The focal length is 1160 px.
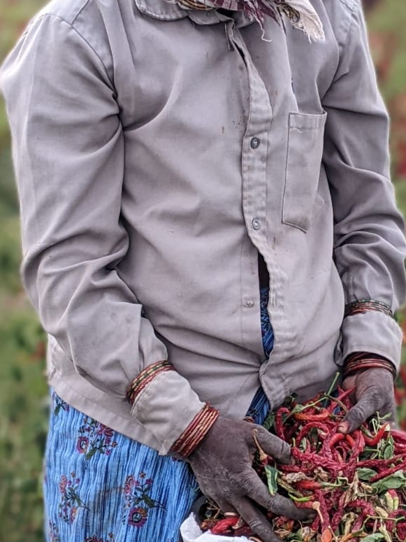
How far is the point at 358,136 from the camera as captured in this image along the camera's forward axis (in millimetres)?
2043

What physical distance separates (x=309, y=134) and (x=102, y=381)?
524 millimetres

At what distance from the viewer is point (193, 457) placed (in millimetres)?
1811

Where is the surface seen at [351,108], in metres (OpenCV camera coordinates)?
(0.26, -0.28, 2.01)

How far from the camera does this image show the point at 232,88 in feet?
6.05

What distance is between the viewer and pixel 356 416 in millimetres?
1899

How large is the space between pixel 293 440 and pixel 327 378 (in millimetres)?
169

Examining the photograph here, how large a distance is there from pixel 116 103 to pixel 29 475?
1.52 m

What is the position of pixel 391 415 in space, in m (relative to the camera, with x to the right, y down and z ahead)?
(0.34, 0.26, 2.06)

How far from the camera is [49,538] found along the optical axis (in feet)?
6.77

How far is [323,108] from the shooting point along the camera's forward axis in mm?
2005

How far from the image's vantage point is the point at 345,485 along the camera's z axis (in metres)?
1.81

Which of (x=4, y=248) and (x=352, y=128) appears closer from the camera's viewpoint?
(x=352, y=128)

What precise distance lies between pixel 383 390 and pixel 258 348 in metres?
0.24

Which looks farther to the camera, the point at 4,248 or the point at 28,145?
the point at 4,248

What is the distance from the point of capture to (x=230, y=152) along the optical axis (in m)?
1.84

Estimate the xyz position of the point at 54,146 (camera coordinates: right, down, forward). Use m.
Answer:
(-0.22, -0.19, 1.76)

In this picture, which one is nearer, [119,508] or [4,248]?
[119,508]

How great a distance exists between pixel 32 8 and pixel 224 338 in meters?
7.98

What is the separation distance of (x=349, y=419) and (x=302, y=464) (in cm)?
11

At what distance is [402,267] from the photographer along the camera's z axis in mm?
2111
